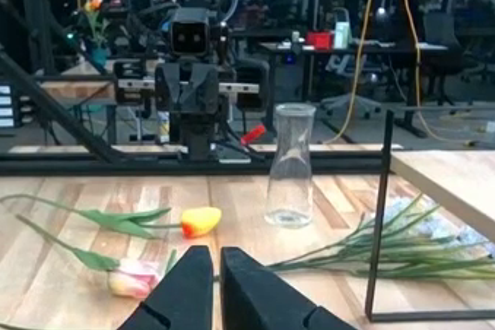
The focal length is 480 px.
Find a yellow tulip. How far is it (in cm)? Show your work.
Location: (200, 219)
Edge pixels: (180, 222), (218, 222)
Size in pixels = 218 − 180 = 38 px
True size ≈ 4.6 cm
Depth = focal length × true size ÷ size in pixels = 480 × 4.6 ÷ 38 = 58.1 cm
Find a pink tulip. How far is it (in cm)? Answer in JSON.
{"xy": [135, 278], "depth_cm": 44.3}
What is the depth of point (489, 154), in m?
0.355
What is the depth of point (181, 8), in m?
0.590
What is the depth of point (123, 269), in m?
0.453
